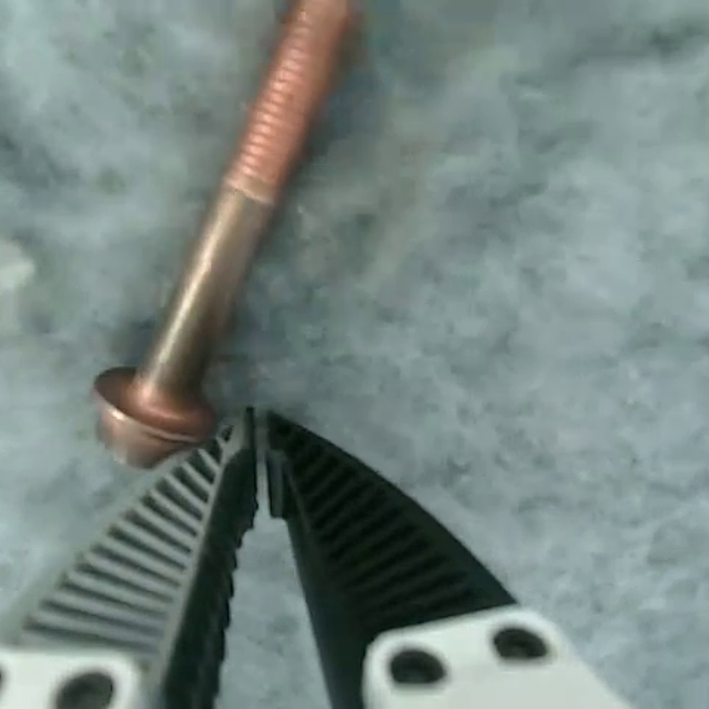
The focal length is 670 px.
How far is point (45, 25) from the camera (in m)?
0.100
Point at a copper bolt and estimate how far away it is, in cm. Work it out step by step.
Location: (157, 412)
Endpoints: (124, 461), (343, 46)
Size in pixels = sqrt((343 - 124)^2 + (461 - 46)^2) = 469 px
Actual size: about 7.7 cm
Distance from the camera = focal length * actual size / size in pixels = 670 * 7.7 / 469 = 11.0 cm
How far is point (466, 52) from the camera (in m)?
0.102
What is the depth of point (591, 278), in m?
0.118
